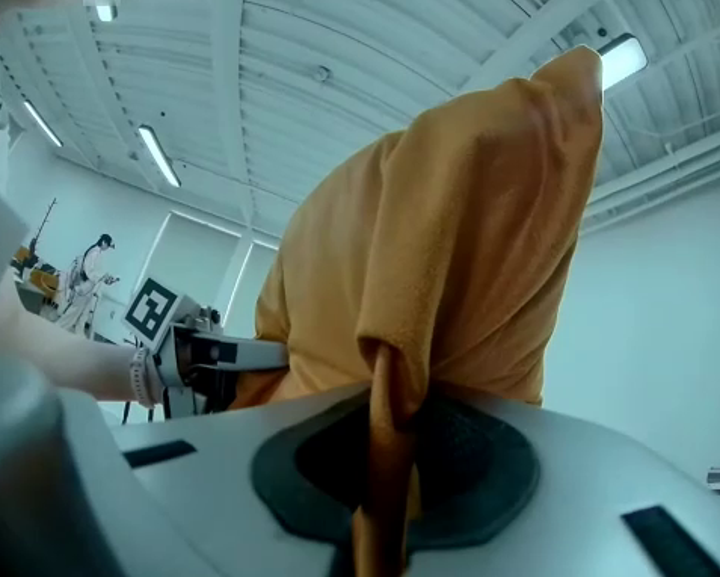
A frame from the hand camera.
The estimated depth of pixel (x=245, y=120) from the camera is 1.85 meters.
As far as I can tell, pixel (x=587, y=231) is 1.38 meters from the camera.
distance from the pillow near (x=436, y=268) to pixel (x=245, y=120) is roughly 2.67 meters
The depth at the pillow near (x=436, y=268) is 0.09 meters.
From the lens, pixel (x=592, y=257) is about 1.35 meters away.
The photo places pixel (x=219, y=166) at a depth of 2.70 meters.
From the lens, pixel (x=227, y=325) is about 3.88 meters away.
